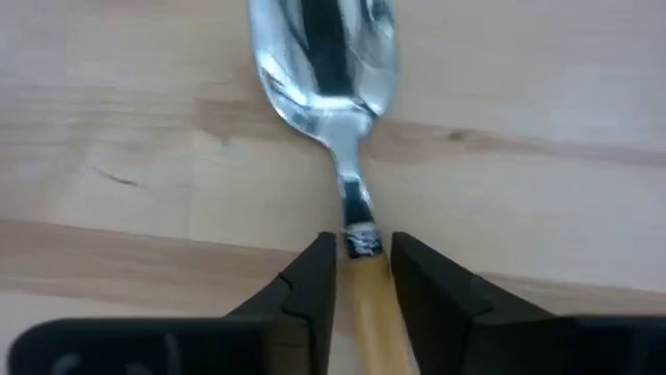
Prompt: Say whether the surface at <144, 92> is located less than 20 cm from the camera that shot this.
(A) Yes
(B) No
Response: (A)

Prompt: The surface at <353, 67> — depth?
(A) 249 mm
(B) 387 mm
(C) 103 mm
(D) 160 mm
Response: (C)

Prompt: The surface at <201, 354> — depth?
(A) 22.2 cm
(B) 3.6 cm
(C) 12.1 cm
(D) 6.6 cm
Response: (B)

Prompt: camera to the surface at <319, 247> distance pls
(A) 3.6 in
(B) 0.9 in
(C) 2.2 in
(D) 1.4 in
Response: (A)

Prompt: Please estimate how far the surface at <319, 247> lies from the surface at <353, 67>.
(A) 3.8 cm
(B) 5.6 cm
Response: (B)

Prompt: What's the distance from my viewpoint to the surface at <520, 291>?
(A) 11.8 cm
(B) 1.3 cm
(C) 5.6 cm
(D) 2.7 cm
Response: (A)

